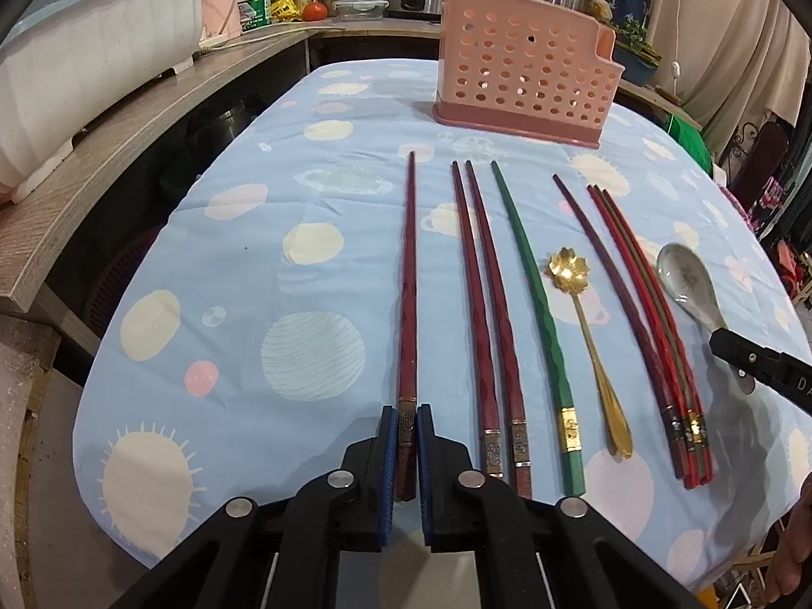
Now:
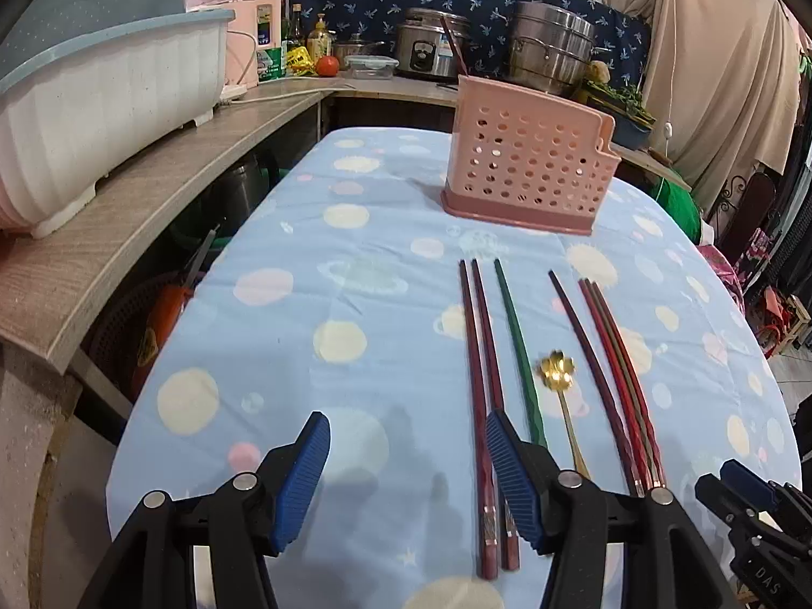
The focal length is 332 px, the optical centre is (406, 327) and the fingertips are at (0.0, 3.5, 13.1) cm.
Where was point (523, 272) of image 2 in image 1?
[524, 174]
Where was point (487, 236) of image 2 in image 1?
[483, 142]
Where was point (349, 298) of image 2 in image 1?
[327, 201]
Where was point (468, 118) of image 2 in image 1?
[453, 23]
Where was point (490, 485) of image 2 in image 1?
[492, 402]
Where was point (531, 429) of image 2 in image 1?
[542, 335]
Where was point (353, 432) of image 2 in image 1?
[323, 338]
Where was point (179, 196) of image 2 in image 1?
[150, 127]
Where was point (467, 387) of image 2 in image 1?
[462, 286]
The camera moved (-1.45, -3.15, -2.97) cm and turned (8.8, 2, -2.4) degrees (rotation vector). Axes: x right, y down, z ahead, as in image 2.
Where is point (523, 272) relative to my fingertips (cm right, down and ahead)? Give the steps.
Same point in image 1: (524, 174)
Lens distortion: too large to triangulate
Depth by eye ≈ 28.1 cm
Right of the camera ≈ 10.5 cm
Down from the camera ≈ -4.9 cm
From the fingertips = (right, down, depth) - fingertips = (10.5, -4.9, 28.1) - (0.0, 3.5, 13.1) = (10.5, -8.4, 15.0) cm
Between the fingers? no
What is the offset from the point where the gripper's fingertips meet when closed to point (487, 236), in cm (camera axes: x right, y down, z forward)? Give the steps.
Same point in image 1: (483, 142)
Lens distortion: too large to triangulate
Depth by eye ≈ 31.0 cm
Right of the camera ≈ 8.0 cm
Down from the camera ≈ -8.9 cm
From the fingertips = (right, down, depth) - fingertips = (8.0, -8.9, 31.0) - (0.0, 3.5, 13.1) = (8.0, -12.4, 17.9) cm
Between the fingers? no
